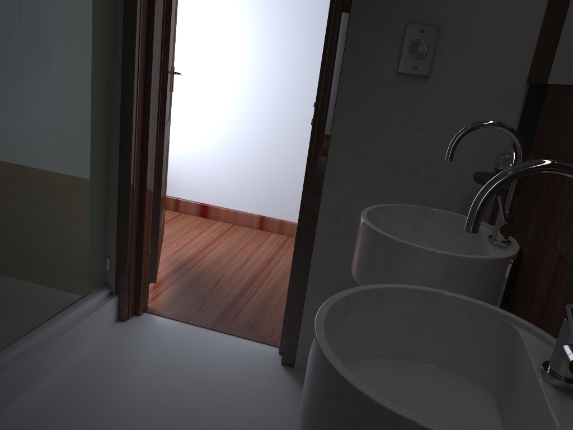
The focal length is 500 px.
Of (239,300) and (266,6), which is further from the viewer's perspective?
(266,6)

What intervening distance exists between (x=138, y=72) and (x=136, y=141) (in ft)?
0.91

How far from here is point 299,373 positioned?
2089 millimetres

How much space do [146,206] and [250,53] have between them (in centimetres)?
166

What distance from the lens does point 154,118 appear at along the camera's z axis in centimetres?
211

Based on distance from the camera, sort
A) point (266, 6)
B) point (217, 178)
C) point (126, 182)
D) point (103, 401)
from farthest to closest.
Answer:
point (217, 178) → point (266, 6) → point (126, 182) → point (103, 401)

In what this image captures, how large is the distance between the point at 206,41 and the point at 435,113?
2226 mm

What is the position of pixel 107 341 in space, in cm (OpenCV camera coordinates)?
(-76, 54, 212)

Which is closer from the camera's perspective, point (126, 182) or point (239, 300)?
point (126, 182)

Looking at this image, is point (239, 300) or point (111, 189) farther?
point (239, 300)

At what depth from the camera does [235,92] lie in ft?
11.5

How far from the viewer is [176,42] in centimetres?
352

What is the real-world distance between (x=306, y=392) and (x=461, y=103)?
1.26 m

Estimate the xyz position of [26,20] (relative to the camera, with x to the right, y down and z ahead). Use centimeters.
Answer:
(-79, -59, 150)

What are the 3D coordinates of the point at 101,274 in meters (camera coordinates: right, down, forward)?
(-0.82, 0.26, 2.19)

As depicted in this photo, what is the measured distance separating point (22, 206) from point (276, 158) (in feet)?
6.90

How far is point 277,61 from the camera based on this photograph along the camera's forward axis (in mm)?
3372

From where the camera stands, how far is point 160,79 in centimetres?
210

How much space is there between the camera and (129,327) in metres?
2.25

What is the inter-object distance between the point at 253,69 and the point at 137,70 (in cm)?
157

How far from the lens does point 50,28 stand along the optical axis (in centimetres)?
161

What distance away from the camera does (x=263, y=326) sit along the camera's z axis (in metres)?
2.40

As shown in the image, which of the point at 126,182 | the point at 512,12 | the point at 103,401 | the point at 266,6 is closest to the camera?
the point at 512,12
